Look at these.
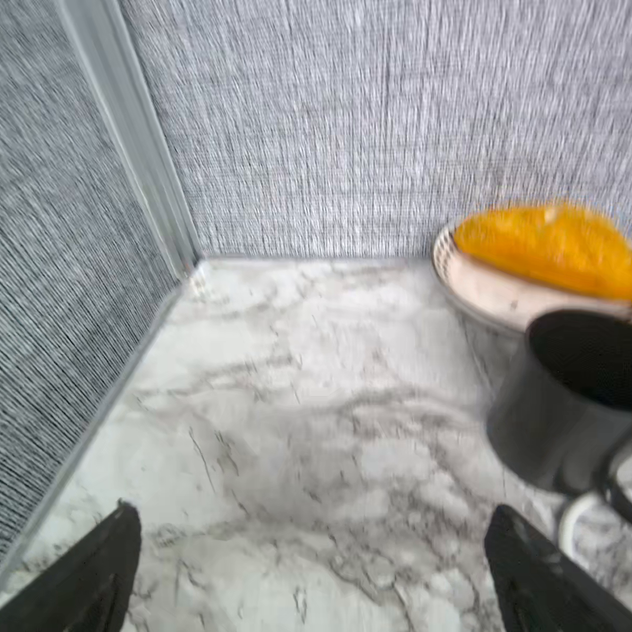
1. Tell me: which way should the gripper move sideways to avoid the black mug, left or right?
left
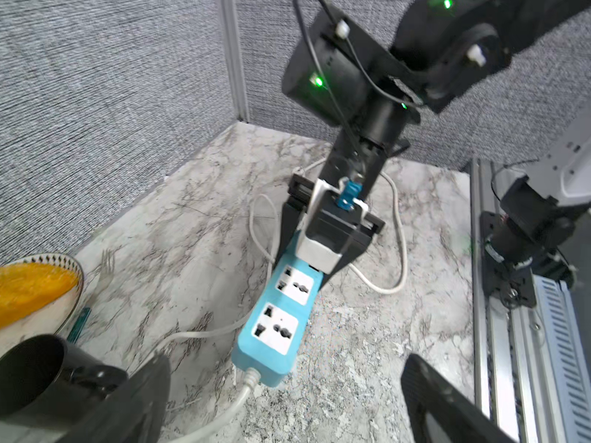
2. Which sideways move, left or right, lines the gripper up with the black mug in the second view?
left
